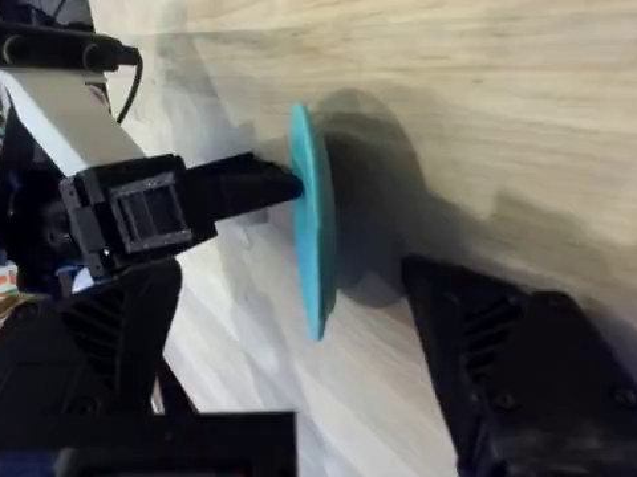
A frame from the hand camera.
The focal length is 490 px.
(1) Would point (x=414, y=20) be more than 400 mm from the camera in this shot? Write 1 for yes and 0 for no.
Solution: 0
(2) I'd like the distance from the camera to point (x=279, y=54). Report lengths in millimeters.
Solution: Roughly 269 mm.
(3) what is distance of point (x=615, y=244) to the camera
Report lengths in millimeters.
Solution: Its depth is about 150 mm.
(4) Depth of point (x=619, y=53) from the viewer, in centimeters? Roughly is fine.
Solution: 13 cm or so.
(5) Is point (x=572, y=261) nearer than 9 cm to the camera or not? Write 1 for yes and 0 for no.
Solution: 0
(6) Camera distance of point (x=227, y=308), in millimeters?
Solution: 459 mm.
